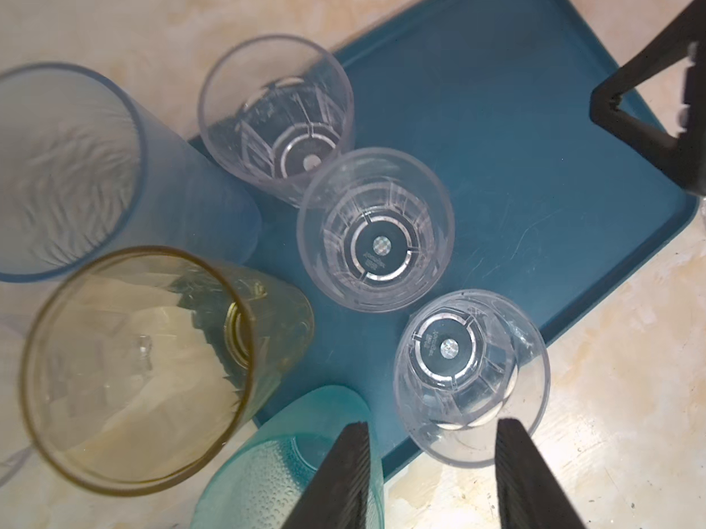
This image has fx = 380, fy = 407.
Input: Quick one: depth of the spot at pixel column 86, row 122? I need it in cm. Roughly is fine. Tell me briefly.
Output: Approximately 19 cm.
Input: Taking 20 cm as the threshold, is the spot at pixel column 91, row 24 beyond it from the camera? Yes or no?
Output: Yes
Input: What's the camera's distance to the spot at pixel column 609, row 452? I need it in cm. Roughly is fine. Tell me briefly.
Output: About 27 cm from the camera.
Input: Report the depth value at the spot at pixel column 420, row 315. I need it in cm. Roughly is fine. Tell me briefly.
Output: 28 cm.
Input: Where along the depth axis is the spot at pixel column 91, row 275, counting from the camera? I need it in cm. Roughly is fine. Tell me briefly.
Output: Roughly 16 cm from the viewpoint.
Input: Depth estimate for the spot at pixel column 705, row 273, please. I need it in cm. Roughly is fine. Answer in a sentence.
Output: The camera is 27 cm from the spot at pixel column 705, row 273.
